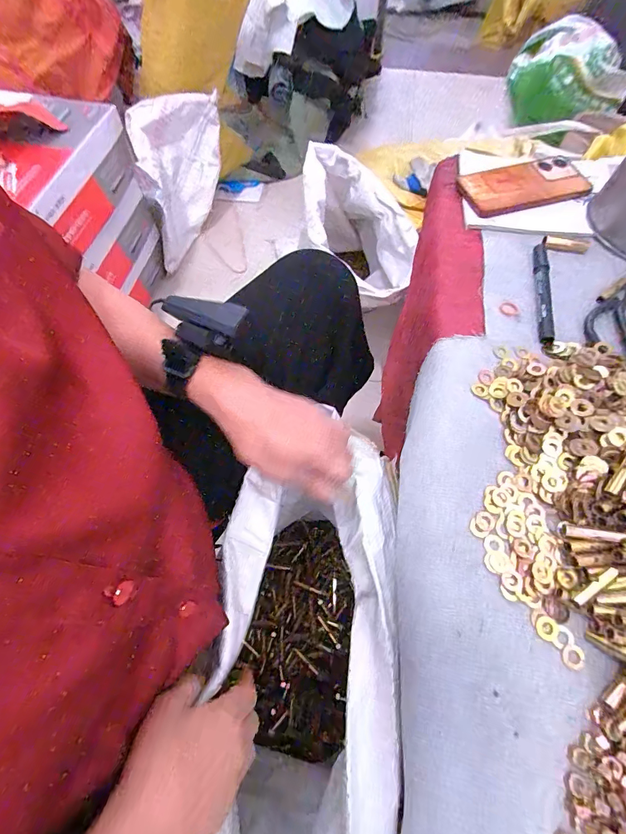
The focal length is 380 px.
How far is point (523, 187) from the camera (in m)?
0.488
